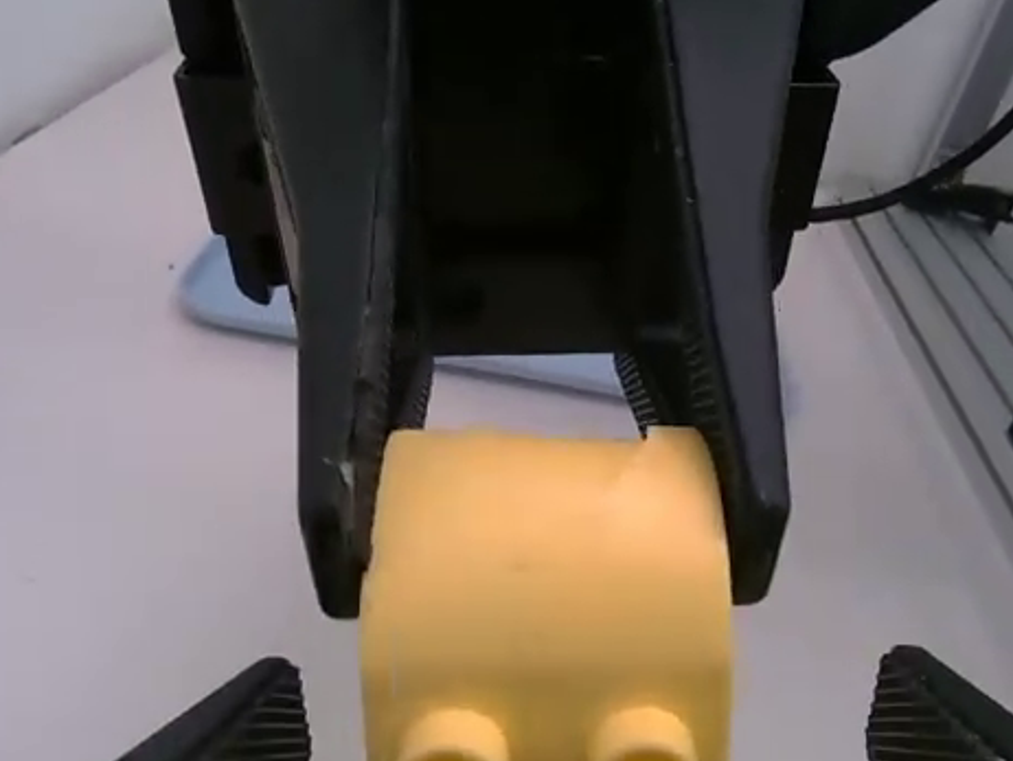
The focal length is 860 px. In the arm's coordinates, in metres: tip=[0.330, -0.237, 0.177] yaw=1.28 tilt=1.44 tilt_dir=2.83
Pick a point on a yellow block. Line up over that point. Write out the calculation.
Yellow block: pixel (551, 650)
Going straight down, the gripper lands at: (591, 700)
Error right in the image ≈ -0.007 m
Error up in the image ≈ -0.012 m (measured parallel to the ground, though from here the point appears above the landing spot)
Image right, in the arm's axes = (cos(yaw), sin(yaw)) = (cos(1.28), sin(1.28)) = (0.287, 0.958)
Image up, in the arm's axes = (-sin(yaw), cos(yaw)) = (-0.958, 0.287)
Move = error right * image right + error up * image up = -0.007 * (0.287, 0.958) + (-0.012) * (-0.958, 0.287) = (0.009, -0.010) m
Goal = tip + move = (0.330, -0.237) + (0.009, -0.010) = (0.339, -0.247) m
Distance to move = sqrt(0.009^2 + (-0.010)^2) = 0.013 m
Lined up already (within 0.02 m)? 0.013 < 0.02, so yes
